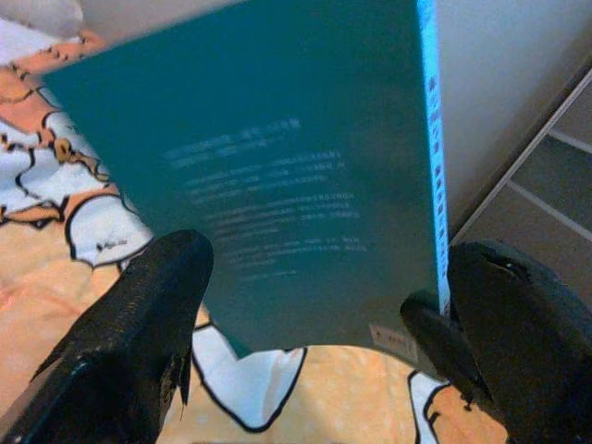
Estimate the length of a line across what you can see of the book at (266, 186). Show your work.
Physical size ≈ 12.8 cm
Endpoints: (121, 189), (444, 184)
Size in pixels = √((444 - 121)² + (189 - 184)²) = 323 px
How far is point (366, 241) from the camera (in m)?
0.170
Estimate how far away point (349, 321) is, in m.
0.222
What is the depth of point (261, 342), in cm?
25.1
